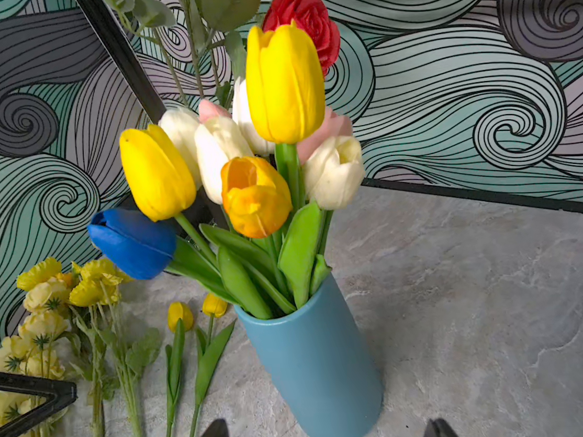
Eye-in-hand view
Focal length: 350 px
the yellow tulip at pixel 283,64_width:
1.2 inches
